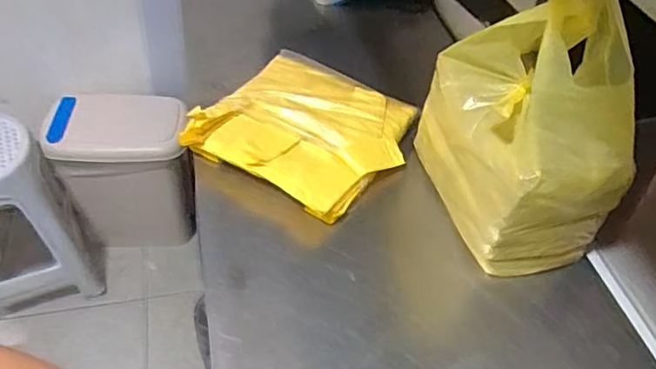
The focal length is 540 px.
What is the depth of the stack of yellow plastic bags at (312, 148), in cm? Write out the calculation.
Edge pixels: (196, 106), (360, 194)
True span ≈ 27.2 cm
Span in pixels = √((360 - 196)² + (194 - 106)²) = 186 px
Distance from the camera = focal length · true span / span in pixels = 540 · 27.2 / 186 = 79.0 cm
